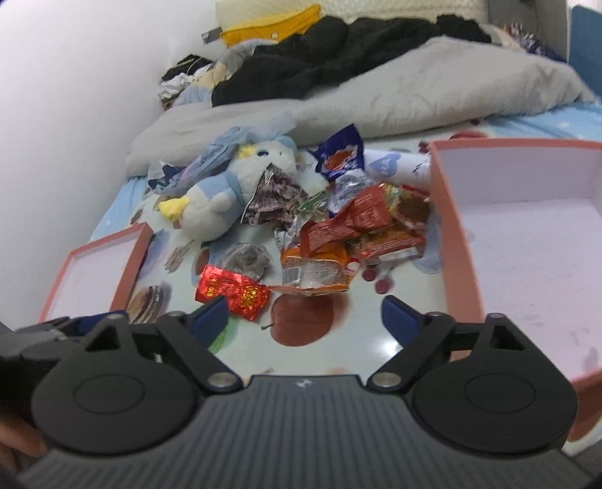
(1) Quick check: how far is the surface at (263, 175) from the surface at (94, 76) in centimetres?
Solution: 138.5 centimetres
(2) The surface at (263, 175) or the surface at (94, 76), farther from camera?
Solution: the surface at (94, 76)
(3) I need the actual distance from the surface at (102, 165) to the surface at (84, 109), not the on-screen one. Use centimetres.
Solution: 31.7 centimetres
(4) In terms of distance to the camera, which is greater: the surface at (421, 136) or the surface at (73, 193)?
Solution: the surface at (73, 193)
(5) Distance of the surface at (84, 109) from the lens in centimetres?
Solution: 95.1 centimetres
(6) Which one is deeper in the image, the surface at (102, 165) or the surface at (537, 326)?
Solution: the surface at (102, 165)
